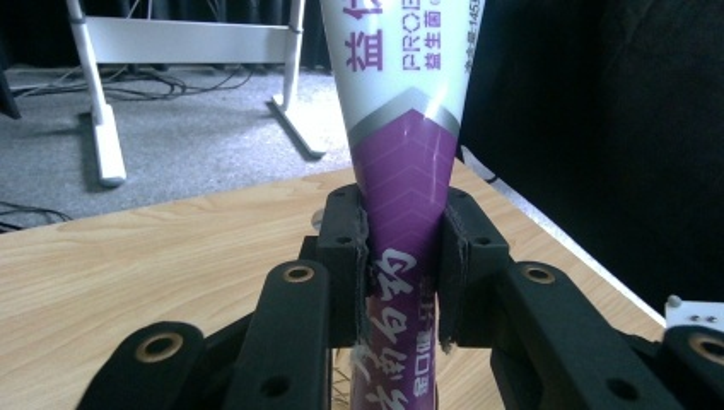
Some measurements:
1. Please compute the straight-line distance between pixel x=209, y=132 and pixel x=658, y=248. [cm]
160.1
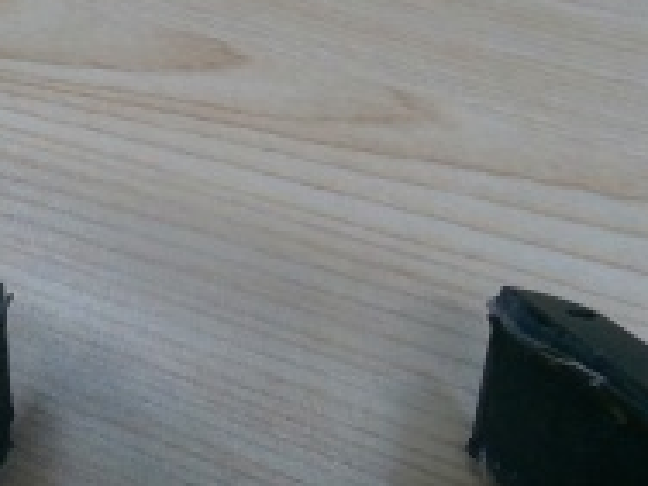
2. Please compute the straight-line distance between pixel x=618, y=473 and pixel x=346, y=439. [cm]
4.2
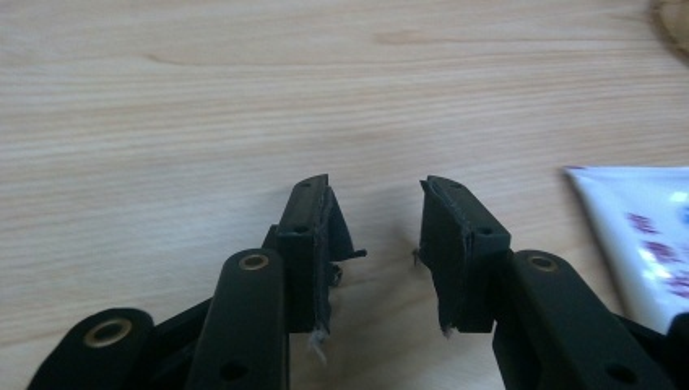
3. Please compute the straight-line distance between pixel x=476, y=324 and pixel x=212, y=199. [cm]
8.5
